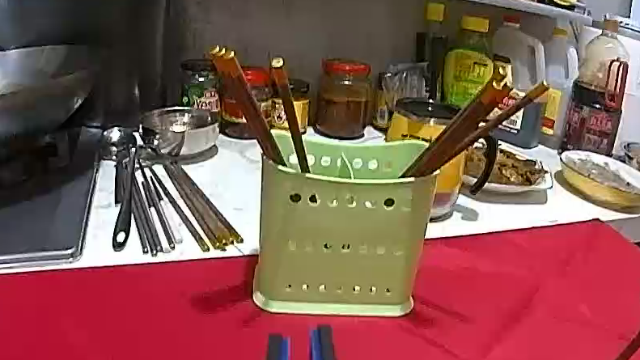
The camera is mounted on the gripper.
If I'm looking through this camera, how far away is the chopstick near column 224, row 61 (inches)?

11.3 inches.

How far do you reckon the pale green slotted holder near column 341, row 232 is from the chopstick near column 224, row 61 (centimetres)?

16.6 centimetres.

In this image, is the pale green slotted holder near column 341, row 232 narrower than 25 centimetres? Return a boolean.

True

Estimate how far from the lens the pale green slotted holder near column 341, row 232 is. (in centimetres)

38.9 centimetres.

